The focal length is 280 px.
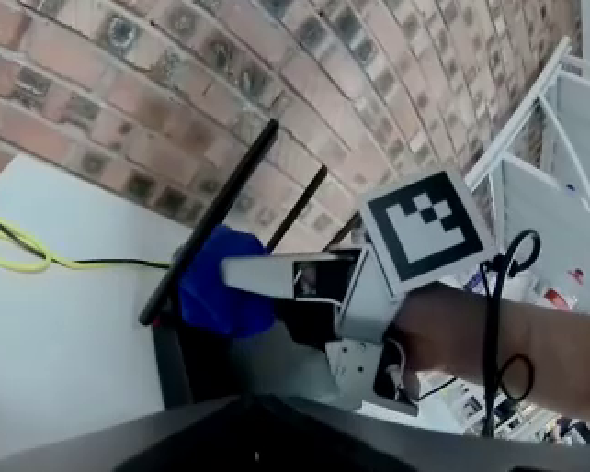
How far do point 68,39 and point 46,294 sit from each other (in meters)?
0.33

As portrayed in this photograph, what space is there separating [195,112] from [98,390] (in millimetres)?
392

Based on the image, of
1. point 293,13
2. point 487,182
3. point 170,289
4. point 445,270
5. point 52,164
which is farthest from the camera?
point 487,182

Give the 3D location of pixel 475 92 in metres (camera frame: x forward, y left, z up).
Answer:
(0.687, -0.513, 0.404)

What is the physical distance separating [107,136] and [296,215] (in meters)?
0.30

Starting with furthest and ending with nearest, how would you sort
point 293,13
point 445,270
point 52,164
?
point 293,13
point 52,164
point 445,270

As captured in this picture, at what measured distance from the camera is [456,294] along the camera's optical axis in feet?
0.58

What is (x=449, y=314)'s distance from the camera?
0.565 ft

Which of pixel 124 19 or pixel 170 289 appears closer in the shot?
pixel 170 289

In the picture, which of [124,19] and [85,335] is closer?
[85,335]

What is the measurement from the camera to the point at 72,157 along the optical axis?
33.1 centimetres

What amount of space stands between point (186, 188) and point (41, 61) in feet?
0.97

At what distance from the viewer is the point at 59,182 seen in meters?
0.31

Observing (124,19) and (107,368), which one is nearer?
(107,368)

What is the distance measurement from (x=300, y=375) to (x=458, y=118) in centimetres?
78.7

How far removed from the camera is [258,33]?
373 mm

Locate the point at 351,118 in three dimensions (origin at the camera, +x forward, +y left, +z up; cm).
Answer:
(54.6, -11.8, 23.8)

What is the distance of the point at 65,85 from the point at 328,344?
1.466 feet

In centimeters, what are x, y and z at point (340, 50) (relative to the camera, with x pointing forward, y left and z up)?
(45.0, -8.8, 33.0)

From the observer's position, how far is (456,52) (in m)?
0.57

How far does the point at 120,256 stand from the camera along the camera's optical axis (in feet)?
0.98

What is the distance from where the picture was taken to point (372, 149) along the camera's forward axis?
0.62 metres

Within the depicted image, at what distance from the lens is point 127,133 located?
1.179 feet
